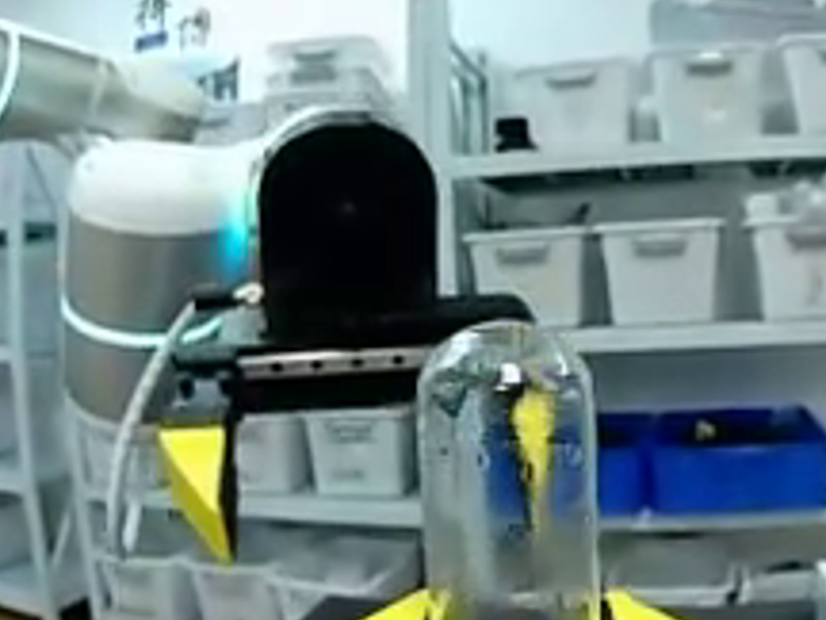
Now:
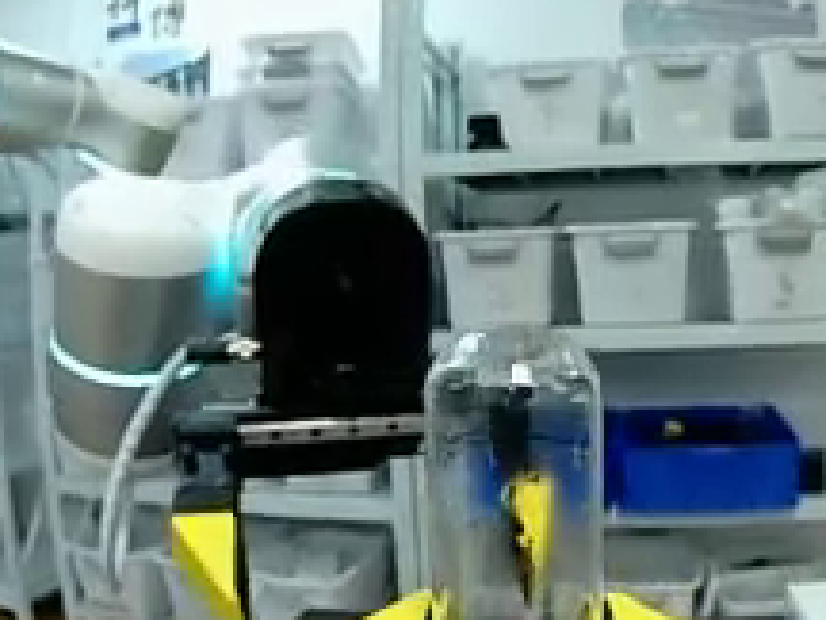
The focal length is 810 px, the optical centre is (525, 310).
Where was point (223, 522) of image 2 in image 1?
[211, 438]
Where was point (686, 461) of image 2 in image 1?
[715, 461]
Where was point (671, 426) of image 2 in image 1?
[702, 428]
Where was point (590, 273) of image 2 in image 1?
[620, 273]
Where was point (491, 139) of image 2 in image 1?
[519, 141]
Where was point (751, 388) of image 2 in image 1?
[783, 389]
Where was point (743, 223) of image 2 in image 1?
[773, 220]
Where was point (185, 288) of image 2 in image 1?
[197, 248]
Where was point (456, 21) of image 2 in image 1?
[483, 28]
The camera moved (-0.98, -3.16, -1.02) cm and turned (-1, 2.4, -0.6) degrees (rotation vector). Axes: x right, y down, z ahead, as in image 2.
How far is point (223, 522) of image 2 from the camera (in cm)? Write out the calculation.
In image 1: (211, 438)
Lens distortion: too large to triangulate
Depth ~ 22.6 cm
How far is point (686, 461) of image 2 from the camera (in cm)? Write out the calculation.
In image 1: (715, 461)
Lens distortion: small
With the camera's turn undone = (715, 461) rotated by (1, -2.4, 0.6) degrees = (678, 447)
Parallax in y = 447 - 461 = -14 px
Pixels from centre = 447 - 310 = 137 px
Depth = (focal length * move down - pixels from centre * move ahead) / parallax = (810 * (-3.16) - 137 * (-1.02)) / (-14) = (-2559.6 - (-139.74)) / (-14) = -2419.86 / (-14) = 172.8 cm
